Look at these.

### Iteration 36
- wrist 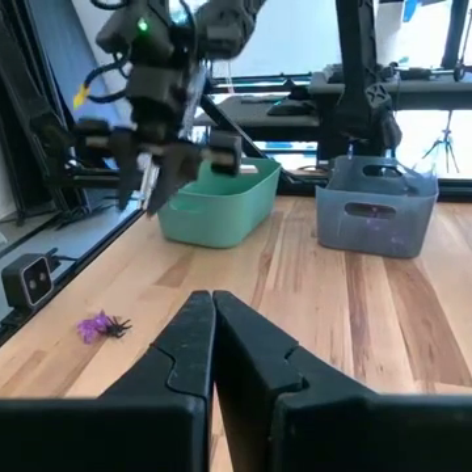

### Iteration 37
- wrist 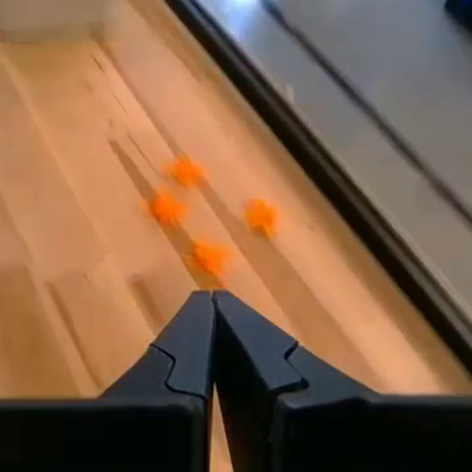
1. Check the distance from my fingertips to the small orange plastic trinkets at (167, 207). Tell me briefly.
8.5 inches.

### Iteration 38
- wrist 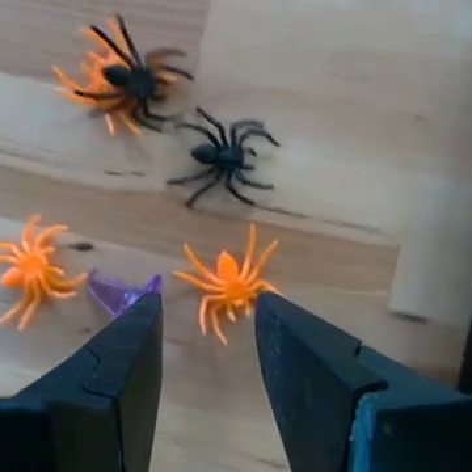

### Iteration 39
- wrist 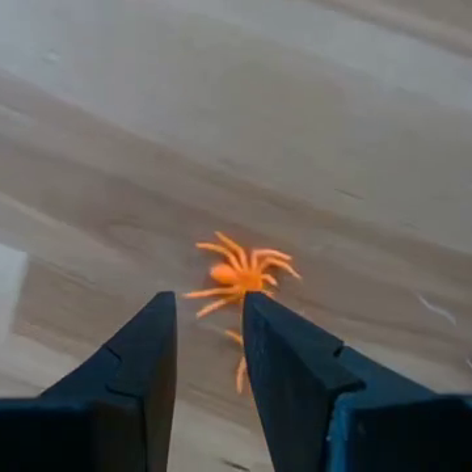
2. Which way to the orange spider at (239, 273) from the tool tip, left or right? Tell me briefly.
Right.

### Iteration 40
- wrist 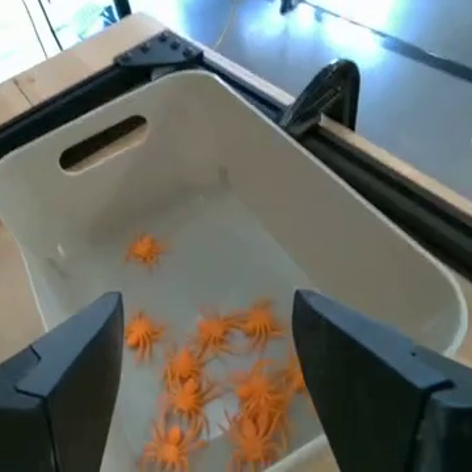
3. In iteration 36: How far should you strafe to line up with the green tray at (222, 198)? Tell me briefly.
For the green tray at (222, 198): 1.8 inches right.

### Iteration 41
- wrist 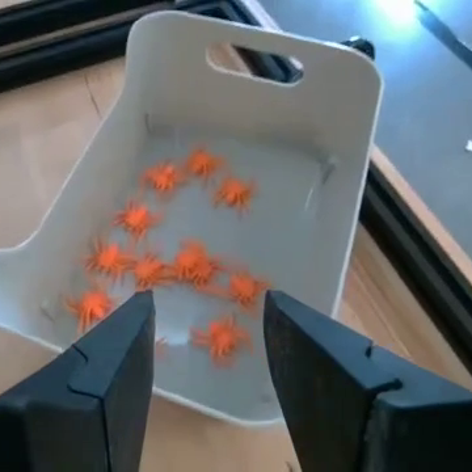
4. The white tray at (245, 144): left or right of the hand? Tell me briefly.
Right, as far as I can tell.
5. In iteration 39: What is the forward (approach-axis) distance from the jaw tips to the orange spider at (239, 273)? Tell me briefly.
Around 1.3 inches forward.
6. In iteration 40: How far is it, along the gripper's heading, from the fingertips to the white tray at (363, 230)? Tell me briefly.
2.6 inches ahead.
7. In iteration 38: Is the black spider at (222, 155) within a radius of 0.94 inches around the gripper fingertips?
No.
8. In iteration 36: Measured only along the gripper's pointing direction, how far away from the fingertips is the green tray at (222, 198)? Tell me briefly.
About 16.3 inches along the axis.
